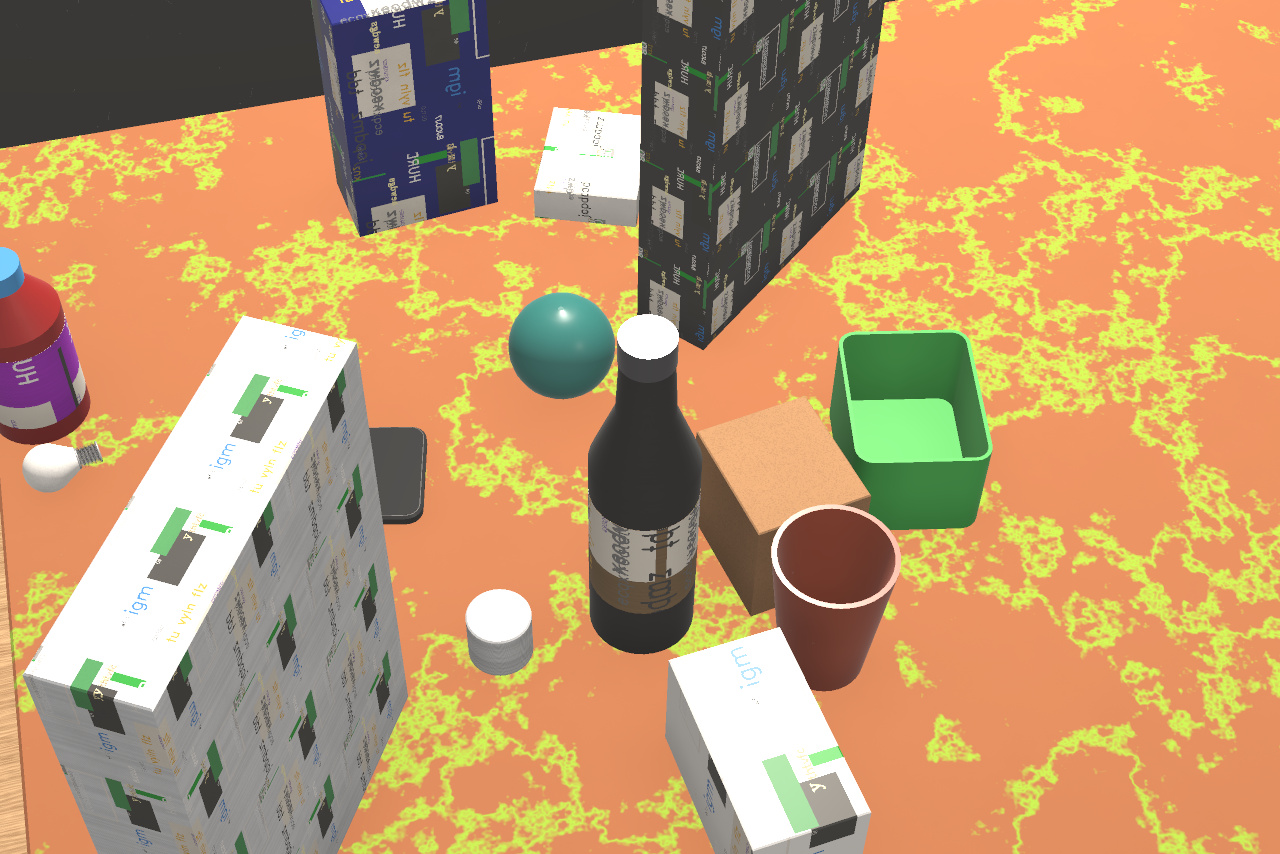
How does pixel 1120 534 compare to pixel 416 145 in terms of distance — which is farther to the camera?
pixel 416 145

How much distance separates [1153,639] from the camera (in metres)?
1.09

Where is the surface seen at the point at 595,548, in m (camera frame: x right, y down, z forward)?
(-0.024, 0.066, 1.031)

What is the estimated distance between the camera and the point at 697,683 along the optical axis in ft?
3.21

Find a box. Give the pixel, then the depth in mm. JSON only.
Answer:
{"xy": [767, 488], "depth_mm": 1060}

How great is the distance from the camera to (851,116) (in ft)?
4.13

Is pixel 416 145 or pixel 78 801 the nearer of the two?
pixel 78 801

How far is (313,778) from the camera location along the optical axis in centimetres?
92.8

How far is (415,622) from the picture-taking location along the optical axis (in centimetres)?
109.4

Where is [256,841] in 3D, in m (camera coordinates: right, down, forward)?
(-0.175, 0.189, 0.867)

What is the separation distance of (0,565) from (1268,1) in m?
1.38

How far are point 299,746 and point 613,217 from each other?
0.52 meters

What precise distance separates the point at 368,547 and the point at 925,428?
1.349 ft

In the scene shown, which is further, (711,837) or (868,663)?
(868,663)

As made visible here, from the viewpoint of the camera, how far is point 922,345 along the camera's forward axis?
116.8 cm

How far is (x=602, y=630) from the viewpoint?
1.08m

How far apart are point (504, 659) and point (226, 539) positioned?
0.32 meters

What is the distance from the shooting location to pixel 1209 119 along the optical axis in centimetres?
139.1
